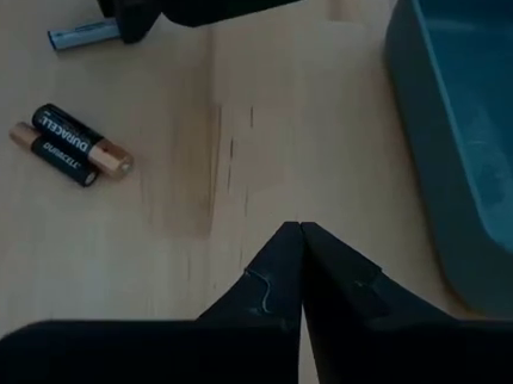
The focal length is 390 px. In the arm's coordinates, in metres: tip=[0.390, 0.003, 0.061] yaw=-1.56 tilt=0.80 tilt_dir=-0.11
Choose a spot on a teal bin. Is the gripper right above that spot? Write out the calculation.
Teal bin: at (506, 159)
Spot straight below the gripper: (265, 278)
Gap right in the picture ≈ 0.136 m
Gap up in the picture ≈ 0.068 m
Picture right, in the arm's axes = (cos(yaw), sin(yaw)) = (cos(-1.56), sin(-1.56)) = (0.011, -1.000)
Picture up, in the arm's axes = (-sin(yaw), cos(yaw)) = (1.000, 0.011)
Move = gap right × picture right + gap up × picture up = 0.136 × (0.011, -1.000) + 0.068 × (1.000, 0.011) = (0.069, -0.135) m
Goal = tip + move = (0.390, 0.003) + (0.069, -0.135) = (0.459, -0.132) m
Length of the move = √(0.069² + (-0.135)²) = 0.152 m
Lined up (within 0.02 m)? 0.152 ≥ 0.02, so no
